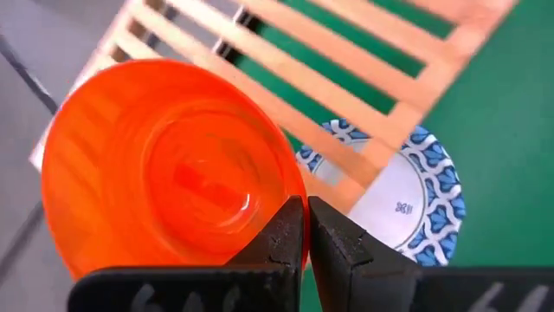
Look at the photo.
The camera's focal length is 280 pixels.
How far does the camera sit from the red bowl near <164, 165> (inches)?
I'd estimate 6.2 in.
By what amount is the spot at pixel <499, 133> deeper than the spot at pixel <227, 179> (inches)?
The spot at pixel <499, 133> is 5.0 in farther back.
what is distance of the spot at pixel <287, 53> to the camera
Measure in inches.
Approximately 14.3 in.
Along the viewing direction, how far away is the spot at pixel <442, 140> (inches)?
11.8 in or so.
